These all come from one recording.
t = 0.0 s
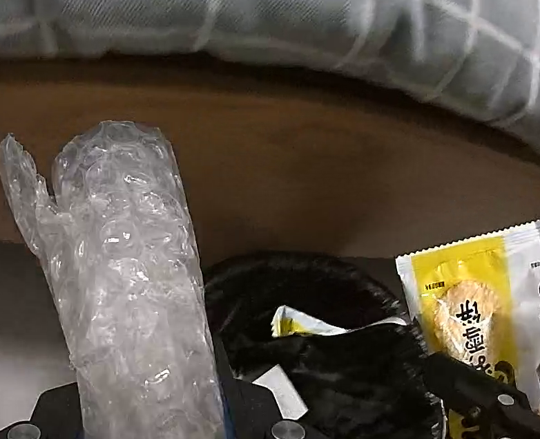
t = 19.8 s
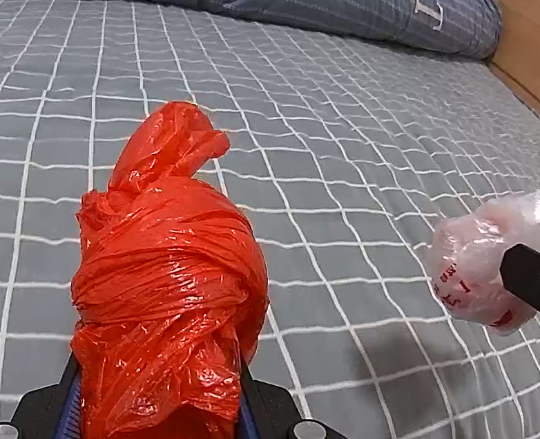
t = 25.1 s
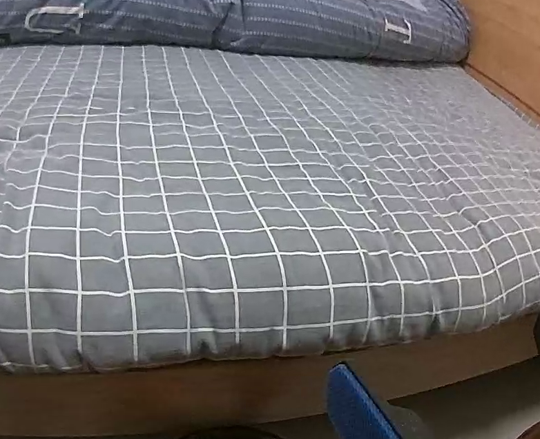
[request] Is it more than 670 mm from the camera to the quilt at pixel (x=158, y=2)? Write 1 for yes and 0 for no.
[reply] 1
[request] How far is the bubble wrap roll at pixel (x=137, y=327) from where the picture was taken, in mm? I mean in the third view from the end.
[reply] 83
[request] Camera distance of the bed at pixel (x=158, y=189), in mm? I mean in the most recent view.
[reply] 485
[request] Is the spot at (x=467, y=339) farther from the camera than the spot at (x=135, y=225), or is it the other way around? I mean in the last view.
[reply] spot at (x=467, y=339)
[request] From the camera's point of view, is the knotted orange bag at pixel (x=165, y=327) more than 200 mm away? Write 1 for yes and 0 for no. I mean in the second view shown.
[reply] 0
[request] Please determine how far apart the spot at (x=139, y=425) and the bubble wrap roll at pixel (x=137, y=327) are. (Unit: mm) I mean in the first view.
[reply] 21
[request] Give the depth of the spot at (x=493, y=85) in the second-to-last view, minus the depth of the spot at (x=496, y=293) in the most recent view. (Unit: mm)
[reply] 602
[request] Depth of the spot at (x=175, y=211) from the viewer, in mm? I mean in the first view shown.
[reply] 115
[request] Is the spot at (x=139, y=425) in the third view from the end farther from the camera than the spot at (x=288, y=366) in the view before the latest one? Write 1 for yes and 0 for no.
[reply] 0
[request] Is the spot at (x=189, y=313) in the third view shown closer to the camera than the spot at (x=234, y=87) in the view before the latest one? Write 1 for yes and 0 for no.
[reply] 1
